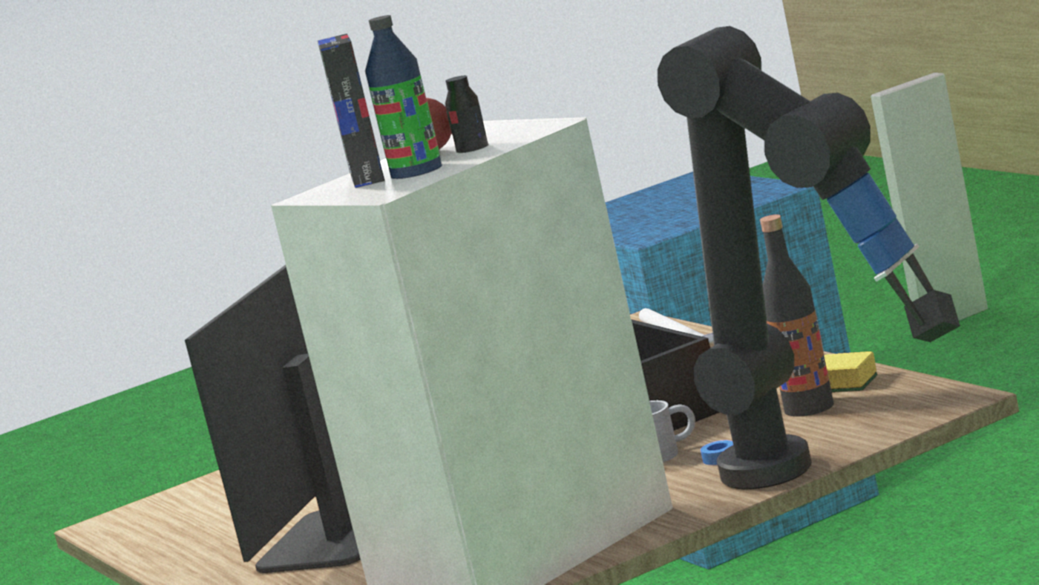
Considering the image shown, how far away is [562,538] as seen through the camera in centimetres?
344.5

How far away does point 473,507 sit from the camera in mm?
3331

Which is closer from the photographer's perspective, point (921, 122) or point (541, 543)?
point (541, 543)

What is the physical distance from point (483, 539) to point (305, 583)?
0.399m

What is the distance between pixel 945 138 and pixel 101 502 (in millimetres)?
2581

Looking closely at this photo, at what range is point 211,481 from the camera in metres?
4.216

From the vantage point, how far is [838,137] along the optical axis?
334.4 centimetres

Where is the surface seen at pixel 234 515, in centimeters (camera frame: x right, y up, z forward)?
(-39.0, -30.5, 352.1)

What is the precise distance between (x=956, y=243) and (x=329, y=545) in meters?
3.726

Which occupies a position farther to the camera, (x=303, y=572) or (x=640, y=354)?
(x=640, y=354)

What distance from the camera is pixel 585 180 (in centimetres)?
346.1

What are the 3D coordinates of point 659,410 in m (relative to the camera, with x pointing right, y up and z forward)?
(0.208, -0.176, 3.839)

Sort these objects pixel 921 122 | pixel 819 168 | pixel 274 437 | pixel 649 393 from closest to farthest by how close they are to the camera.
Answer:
pixel 819 168 → pixel 274 437 → pixel 649 393 → pixel 921 122

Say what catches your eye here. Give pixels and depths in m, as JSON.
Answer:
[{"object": "box", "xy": [351, 110], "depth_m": 3.328}, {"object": "block", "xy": [933, 316], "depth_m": 3.374}]

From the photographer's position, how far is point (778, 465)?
141.06 inches

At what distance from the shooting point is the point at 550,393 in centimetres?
342.4

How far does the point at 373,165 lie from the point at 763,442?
0.697 meters

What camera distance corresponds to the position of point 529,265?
11.126ft
